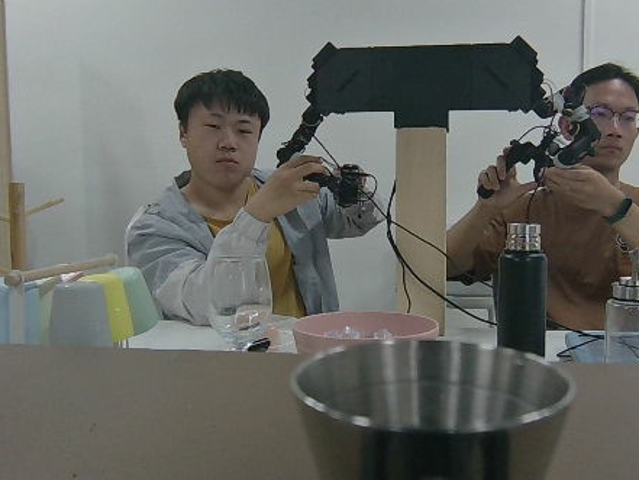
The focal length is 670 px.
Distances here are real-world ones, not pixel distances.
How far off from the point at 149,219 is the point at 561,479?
127.0cm

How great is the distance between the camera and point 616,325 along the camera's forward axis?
0.768m

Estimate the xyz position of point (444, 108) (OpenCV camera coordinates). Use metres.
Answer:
(0.229, -0.243, 1.231)

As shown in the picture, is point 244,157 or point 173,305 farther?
point 244,157

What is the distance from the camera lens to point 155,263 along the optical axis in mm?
1495

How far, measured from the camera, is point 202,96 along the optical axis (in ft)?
4.929

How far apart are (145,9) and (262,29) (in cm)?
45.3

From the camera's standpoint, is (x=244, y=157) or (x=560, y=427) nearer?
(x=560, y=427)

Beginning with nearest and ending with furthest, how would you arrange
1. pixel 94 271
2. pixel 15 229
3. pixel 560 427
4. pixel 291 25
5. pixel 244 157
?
pixel 560 427, pixel 94 271, pixel 15 229, pixel 244 157, pixel 291 25

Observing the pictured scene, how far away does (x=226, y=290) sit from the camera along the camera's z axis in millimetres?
793

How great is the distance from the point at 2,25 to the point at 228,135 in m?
1.132

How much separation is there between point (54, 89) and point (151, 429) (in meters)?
2.471

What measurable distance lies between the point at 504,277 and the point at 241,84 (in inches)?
31.95

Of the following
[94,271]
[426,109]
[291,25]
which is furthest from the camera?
[291,25]

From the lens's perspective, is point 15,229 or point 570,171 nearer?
point 15,229

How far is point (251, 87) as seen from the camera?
1537 millimetres

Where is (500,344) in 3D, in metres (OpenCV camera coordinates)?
(0.269, 0.155, 0.984)

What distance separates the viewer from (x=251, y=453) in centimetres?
43.6

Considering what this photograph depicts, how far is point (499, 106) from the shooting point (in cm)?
121.7

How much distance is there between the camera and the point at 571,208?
62.54 inches

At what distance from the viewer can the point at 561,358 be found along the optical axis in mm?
1046

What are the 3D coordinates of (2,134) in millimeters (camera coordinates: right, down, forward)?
(-994, -332, 2197)

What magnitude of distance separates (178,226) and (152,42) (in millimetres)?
1339
